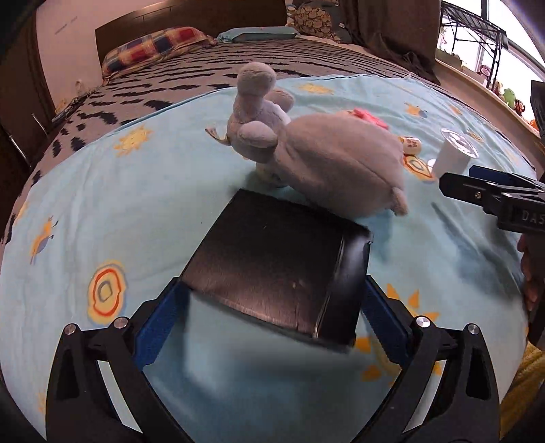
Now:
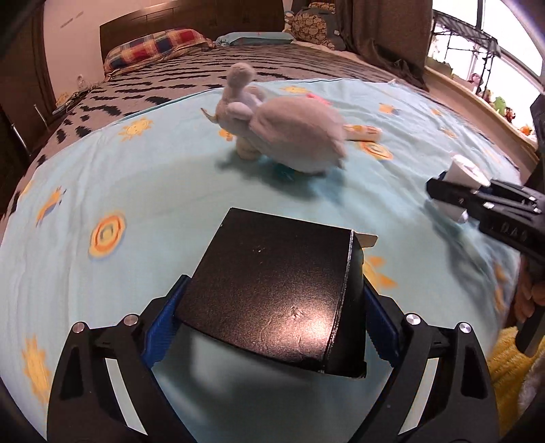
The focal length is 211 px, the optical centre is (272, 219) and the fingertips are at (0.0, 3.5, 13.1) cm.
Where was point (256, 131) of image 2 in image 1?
[283, 166]
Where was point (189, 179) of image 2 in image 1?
[200, 214]
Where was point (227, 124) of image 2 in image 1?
[243, 149]
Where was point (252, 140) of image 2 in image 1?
[277, 171]
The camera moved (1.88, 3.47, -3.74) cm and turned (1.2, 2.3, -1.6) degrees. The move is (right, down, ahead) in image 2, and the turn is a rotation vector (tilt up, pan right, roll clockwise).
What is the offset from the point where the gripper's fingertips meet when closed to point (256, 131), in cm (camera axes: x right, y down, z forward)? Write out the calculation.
Match in image 1: (283, 166)
Lens distortion: too large to triangulate
Depth ≈ 13.7 cm
Right of the camera ≈ -1.1 cm
Down from the camera ≈ -6.1 cm
Offset = (right, down, depth) - fingertips = (-1.1, -6.1, 13.7) - (0.0, 3.5, 13.1) = (-1.1, -9.6, 0.6) cm
Between the fingers? no
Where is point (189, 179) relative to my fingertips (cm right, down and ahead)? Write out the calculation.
Match in image 1: (200, 214)
Lens distortion: too large to triangulate
Depth ≈ 17.8 cm
Right of the camera ≈ -7.5 cm
Down from the camera ≈ -3.7 cm
Offset = (right, down, depth) - fingertips = (-7.5, -3.7, 17.8) - (0.0, 3.5, 13.1) = (-7.5, -7.2, 4.7) cm
Between the fingers? no
